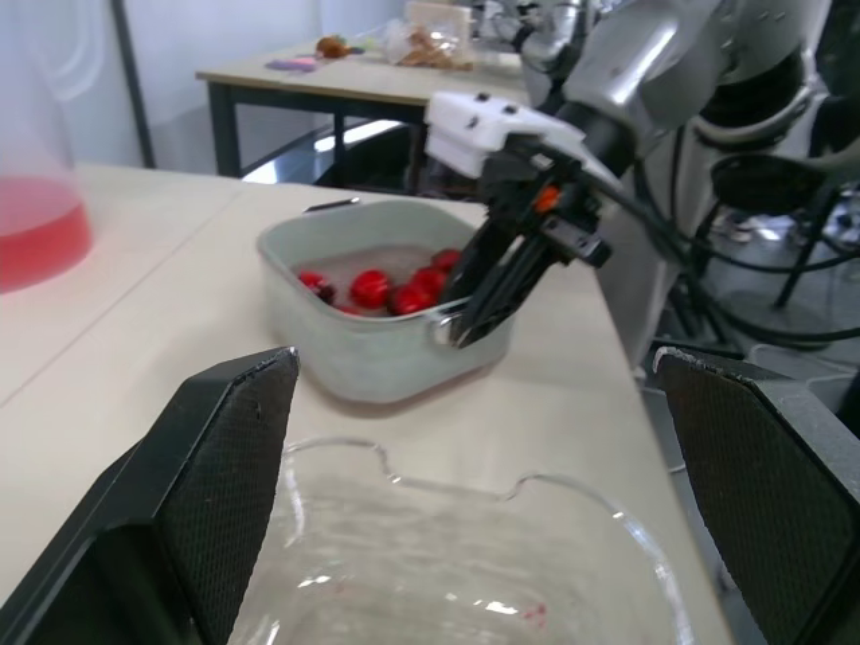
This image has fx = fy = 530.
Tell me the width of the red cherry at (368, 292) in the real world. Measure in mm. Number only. 26
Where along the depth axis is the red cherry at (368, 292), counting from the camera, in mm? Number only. 383
